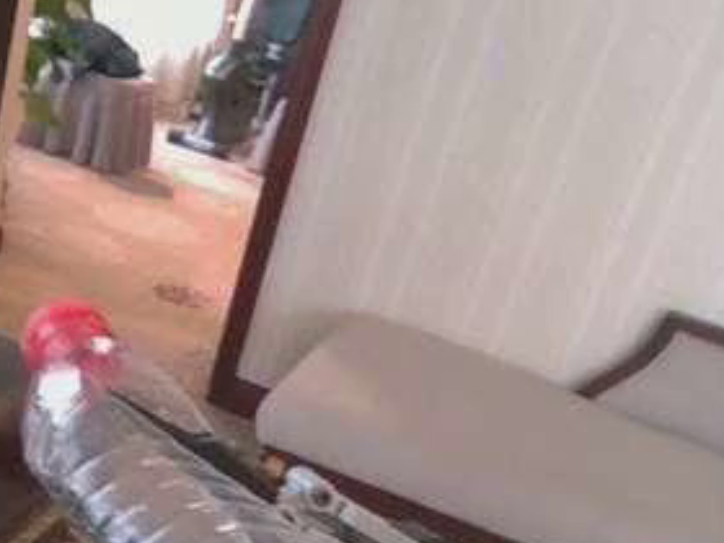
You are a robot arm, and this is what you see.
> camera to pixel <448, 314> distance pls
Roughly 2390mm.
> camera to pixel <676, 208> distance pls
Roughly 2236mm.
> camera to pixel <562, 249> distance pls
Roughly 2300mm.
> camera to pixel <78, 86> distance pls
Roughly 4373mm.
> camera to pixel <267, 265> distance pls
Roughly 2471mm.
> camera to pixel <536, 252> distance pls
Roughly 2311mm.
